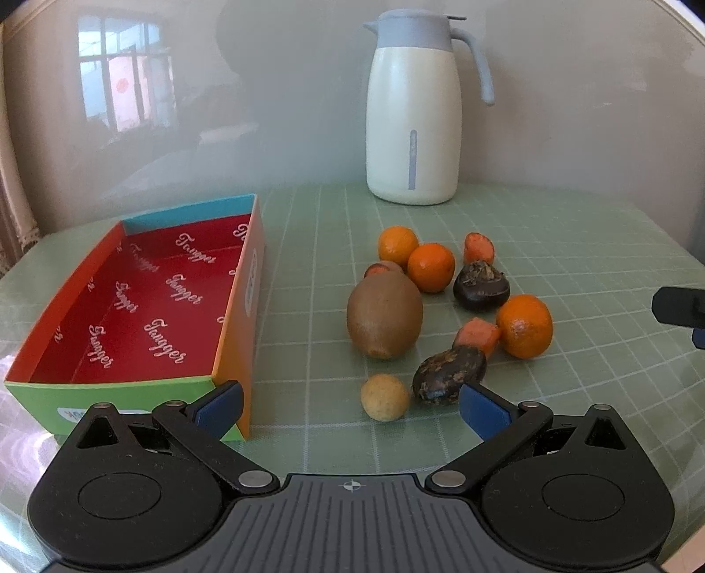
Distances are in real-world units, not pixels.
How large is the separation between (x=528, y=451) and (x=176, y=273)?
323 mm

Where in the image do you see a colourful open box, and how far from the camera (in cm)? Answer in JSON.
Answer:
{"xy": [132, 304], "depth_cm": 25.7}

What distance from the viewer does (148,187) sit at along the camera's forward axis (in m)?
0.471

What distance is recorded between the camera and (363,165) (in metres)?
0.480

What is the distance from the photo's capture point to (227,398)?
0.111 metres

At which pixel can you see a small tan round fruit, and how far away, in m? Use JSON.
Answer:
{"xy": [384, 397], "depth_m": 0.161}

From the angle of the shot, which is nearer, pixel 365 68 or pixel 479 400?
pixel 479 400

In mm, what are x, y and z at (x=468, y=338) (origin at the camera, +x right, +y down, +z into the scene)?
(68, 20, 184)

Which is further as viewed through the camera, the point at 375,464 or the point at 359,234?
the point at 359,234

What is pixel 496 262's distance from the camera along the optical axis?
0.971 feet

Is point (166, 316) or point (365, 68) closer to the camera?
point (166, 316)

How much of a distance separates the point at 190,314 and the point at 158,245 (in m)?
0.126

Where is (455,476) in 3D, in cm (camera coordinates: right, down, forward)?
(2.2, 3.6, 6.1)

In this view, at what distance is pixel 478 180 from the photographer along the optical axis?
19.44 inches

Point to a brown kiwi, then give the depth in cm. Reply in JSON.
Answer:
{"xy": [384, 314], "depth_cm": 19.0}

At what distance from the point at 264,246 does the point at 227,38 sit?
0.350 meters

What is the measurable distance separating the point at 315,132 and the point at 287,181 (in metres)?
0.092

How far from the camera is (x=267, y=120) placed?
0.430m

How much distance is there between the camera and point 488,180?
0.493 meters

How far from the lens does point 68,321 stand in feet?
0.637
